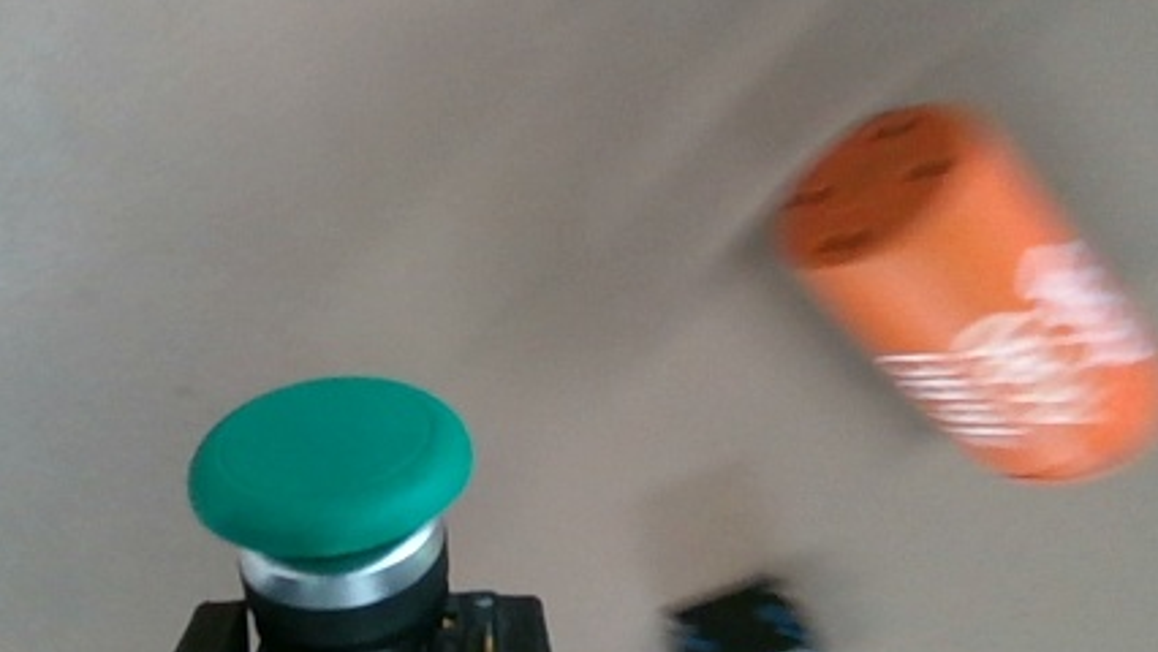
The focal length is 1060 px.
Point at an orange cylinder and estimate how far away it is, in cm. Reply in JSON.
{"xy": [925, 234], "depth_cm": 20.2}
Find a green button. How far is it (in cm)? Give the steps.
Location: (327, 465)
Edges: (191, 468), (471, 468)
Size in the image = 471 - 191 = 280 px
Actual size ≈ 3.6 cm
Distance from the camera = focal length * actual size / size in the image = 1060 * 3.6 / 280 = 13.6 cm
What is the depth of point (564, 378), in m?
0.252
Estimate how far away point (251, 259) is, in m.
0.233
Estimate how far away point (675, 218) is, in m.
0.237
